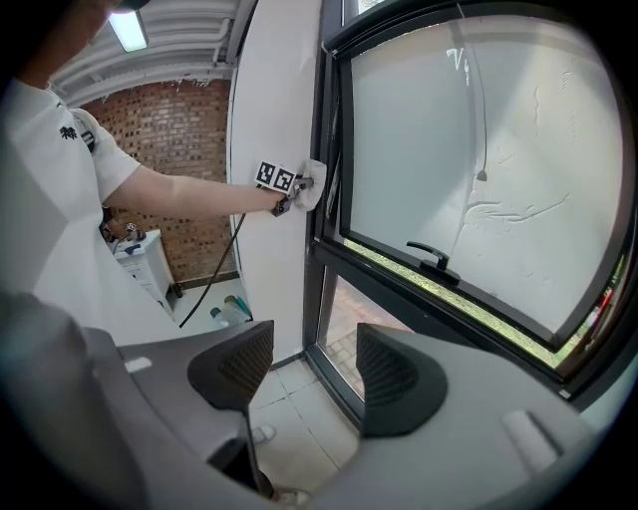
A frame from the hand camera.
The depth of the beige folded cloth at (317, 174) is 45.9cm.
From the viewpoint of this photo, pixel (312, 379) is 80.0cm away.
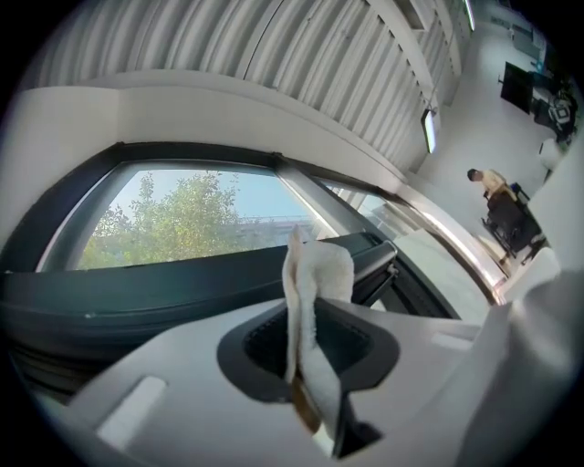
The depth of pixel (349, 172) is 141.6cm.
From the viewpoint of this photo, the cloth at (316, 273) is 10.7cm away.
